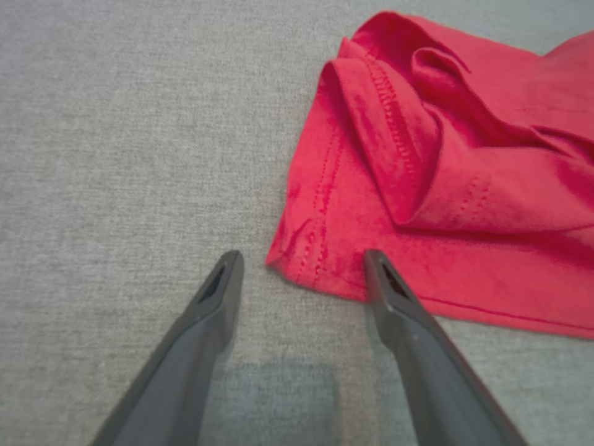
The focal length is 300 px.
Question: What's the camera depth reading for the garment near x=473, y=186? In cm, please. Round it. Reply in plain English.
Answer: From where the picture was taken, the garment near x=473, y=186 is about 9 centimetres away.

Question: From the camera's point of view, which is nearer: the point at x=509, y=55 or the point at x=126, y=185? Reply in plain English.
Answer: Out of the point at x=509, y=55 and the point at x=126, y=185, closest to the camera is the point at x=126, y=185.

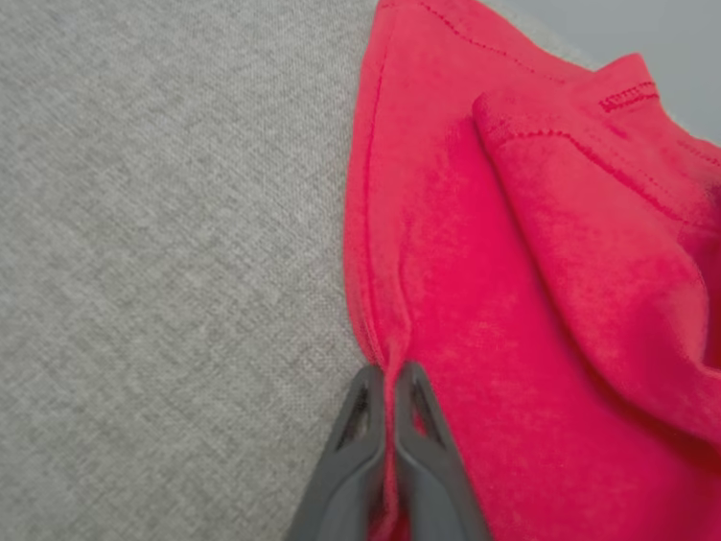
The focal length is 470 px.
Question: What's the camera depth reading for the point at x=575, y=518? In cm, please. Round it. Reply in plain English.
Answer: From where the picture was taken, the point at x=575, y=518 is about 9 centimetres away.

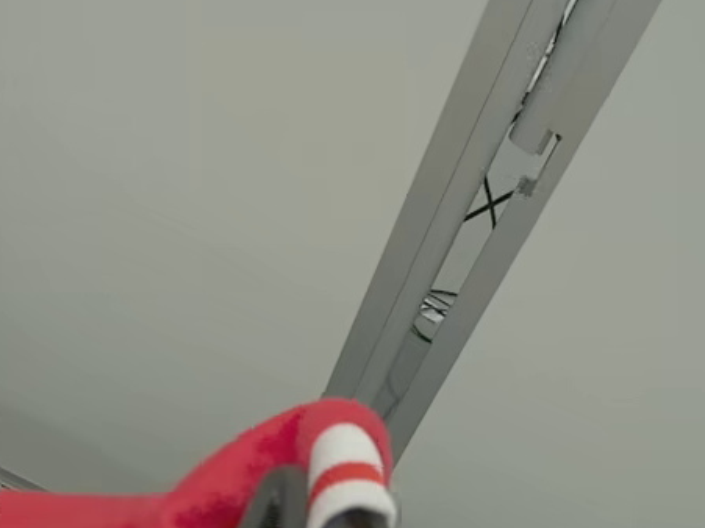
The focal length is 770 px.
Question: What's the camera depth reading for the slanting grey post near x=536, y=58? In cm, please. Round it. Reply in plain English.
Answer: From where the picture was taken, the slanting grey post near x=536, y=58 is about 41 centimetres away.

